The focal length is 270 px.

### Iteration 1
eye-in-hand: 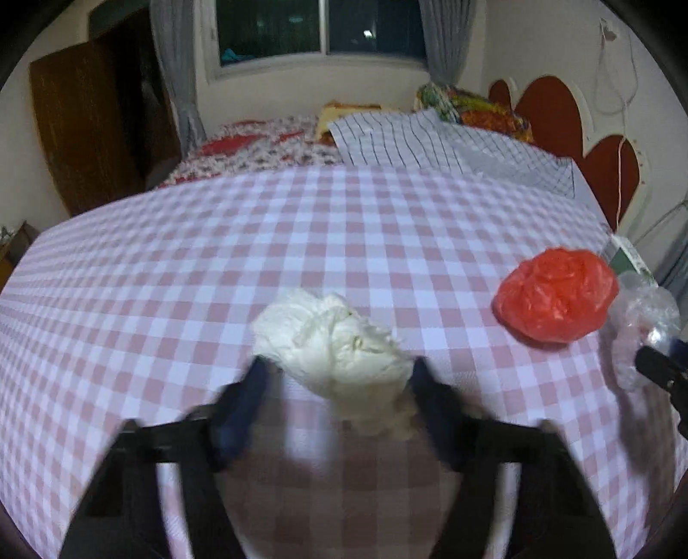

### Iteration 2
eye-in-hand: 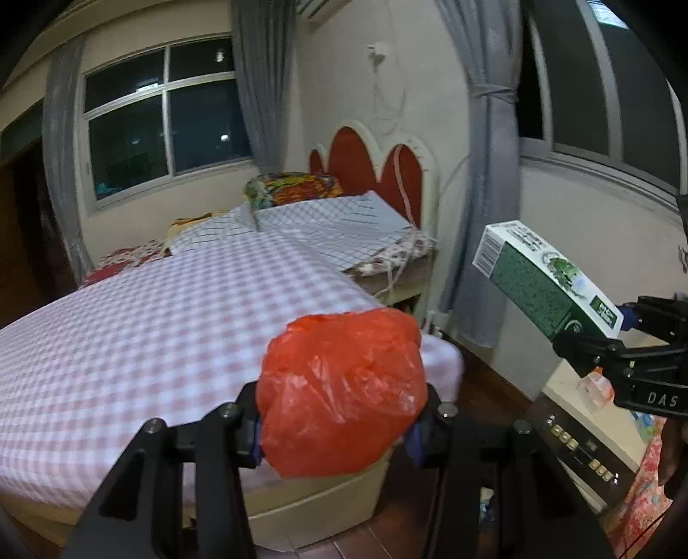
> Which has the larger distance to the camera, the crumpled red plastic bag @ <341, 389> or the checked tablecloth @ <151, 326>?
checked tablecloth
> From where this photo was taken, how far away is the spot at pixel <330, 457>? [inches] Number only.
2.9
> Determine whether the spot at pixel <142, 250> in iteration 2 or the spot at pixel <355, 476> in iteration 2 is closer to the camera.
spot at pixel <355, 476> in iteration 2
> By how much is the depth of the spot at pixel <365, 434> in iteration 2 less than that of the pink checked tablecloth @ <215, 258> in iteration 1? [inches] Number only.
4.6
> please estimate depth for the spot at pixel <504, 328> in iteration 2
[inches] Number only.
36.4
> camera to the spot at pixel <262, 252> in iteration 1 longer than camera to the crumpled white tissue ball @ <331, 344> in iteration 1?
Yes.
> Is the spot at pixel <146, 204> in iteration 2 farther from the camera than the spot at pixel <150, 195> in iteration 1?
Yes.
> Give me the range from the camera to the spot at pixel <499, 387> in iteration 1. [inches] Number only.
4.7
